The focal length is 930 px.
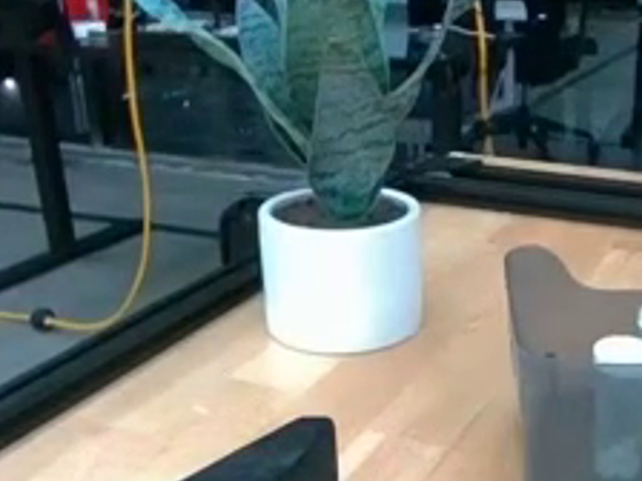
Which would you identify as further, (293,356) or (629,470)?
(293,356)

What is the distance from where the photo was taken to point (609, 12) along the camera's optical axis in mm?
2724

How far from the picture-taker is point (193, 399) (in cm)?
51.3

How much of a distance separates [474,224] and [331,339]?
0.865ft

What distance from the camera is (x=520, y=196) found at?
2.662 feet

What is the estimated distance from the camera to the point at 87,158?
396.5cm

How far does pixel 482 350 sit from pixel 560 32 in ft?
8.079

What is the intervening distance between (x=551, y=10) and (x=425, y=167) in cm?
210.9

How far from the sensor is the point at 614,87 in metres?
2.771

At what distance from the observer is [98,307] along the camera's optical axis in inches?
103.38

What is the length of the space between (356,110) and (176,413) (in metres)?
0.185

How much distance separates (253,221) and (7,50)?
7.170ft

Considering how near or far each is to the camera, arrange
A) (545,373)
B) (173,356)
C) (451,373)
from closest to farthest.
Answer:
(545,373), (451,373), (173,356)

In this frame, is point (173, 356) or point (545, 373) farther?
point (173, 356)

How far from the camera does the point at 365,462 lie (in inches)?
17.18

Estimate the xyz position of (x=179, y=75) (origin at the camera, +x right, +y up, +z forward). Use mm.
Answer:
(-507, 615, 3743)

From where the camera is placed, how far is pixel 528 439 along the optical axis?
0.365 m

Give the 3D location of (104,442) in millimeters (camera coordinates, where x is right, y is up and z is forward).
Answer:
(-102, -99, 476)

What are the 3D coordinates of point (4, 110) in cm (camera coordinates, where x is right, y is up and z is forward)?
(-123.2, 51.2, 411.2)

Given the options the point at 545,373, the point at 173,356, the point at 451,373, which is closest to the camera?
the point at 545,373

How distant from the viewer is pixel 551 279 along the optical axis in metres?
0.474

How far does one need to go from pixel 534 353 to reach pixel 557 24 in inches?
104.15

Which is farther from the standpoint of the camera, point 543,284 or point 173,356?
point 173,356
